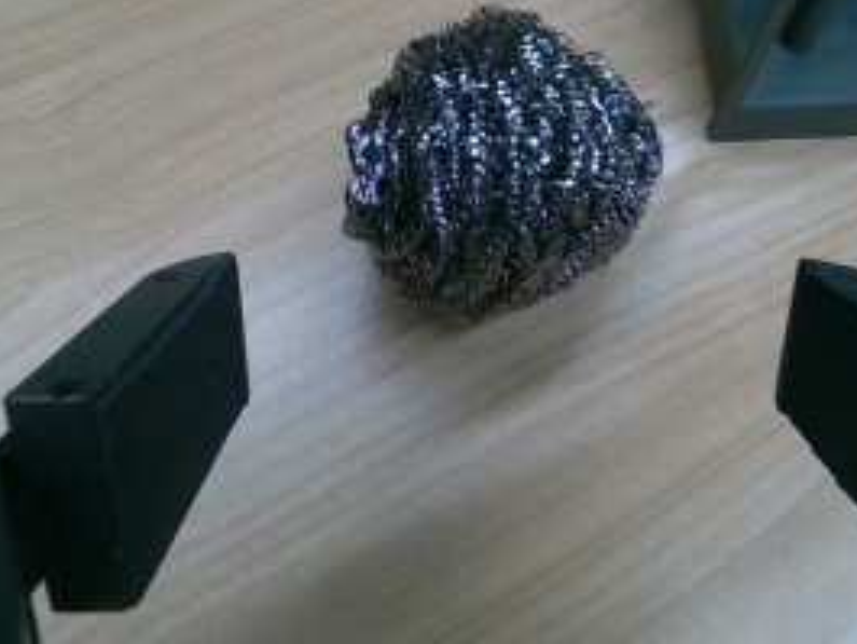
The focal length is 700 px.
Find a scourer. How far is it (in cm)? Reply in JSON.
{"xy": [502, 160], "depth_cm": 12.3}
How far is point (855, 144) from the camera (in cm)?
18.4
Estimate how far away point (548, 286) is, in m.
0.140
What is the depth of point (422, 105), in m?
0.125
